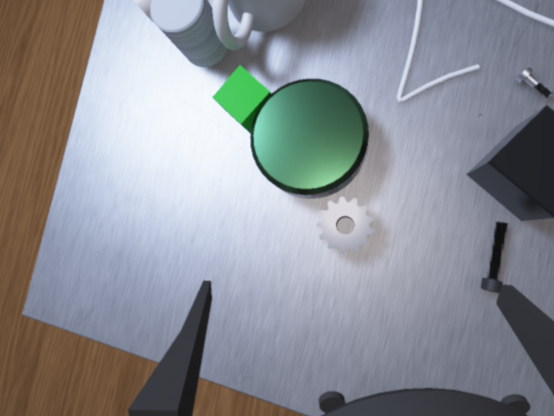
Q1. how far is the cylinder at column 187, row 20 from the block at column 532, row 167 in real life
[inches] Leave out the unit.
A1. 9.5

Q2. Depth of the gear at column 345, row 211 from the viewer, in inches? Leave out the unit.
A2. 10.9

Q3. Estimate the distance between the camera and the can at column 310, row 137. [inches] Leave out the unit.
A3. 10.7

Q4. Depth of the cylinder at column 187, row 20 from the viewer, in inches? Leave out the unit.
A4. 10.6

Q5. Estimate how far the spot at pixel column 522, row 147 lies from the spot at pixel column 84, row 189 in the physical scene. [inches] Leave out the unit.
A5. 13.3

Q6. What depth does the camera see the spot at pixel column 84, row 189 at, in inches? Leave out the unit.
A6. 13.5

Q7. Which is farther out, the bolt at column 496, row 259 or the block at column 532, row 167?
A7. bolt

